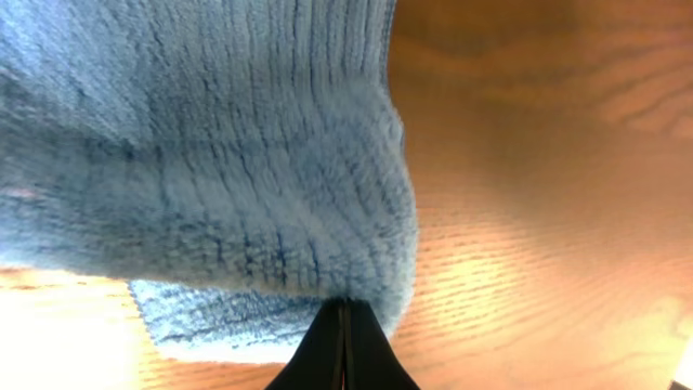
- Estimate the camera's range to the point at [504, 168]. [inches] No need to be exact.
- I'd say 8 in.
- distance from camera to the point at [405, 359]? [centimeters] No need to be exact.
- About 20 cm.
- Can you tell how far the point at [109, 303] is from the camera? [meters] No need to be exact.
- Approximately 0.12 m.
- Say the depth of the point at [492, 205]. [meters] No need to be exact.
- The depth is 0.20 m.
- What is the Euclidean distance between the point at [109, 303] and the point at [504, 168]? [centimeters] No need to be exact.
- I'd say 19 cm.
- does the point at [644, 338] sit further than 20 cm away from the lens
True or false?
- true
